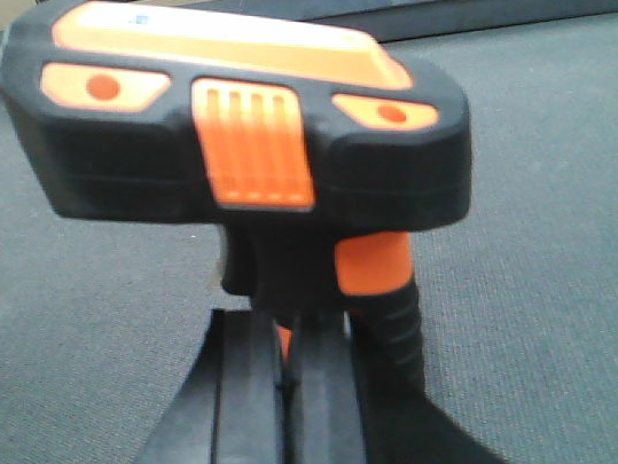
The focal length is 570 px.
what is distance of the spot at pixel 1,400 to the camera
About 28.0 centimeters.
Where along the depth axis is the spot at pixel 107,189, counting from the camera?
About 9.2 centimeters.
Depth comparison between the spot at pixel 406,16 and the spot at pixel 487,429: which is farther?
The spot at pixel 406,16.
Answer this for the image: the spot at pixel 588,440 closer to the camera than the spot at pixel 464,306? True or false?
True.
Distance of the spot at pixel 453,155 from camera < 20 centimeters? True or false?
True.
Measure the spot at pixel 453,155 to the spot at pixel 107,189, straight line.
About 6.0 centimeters.
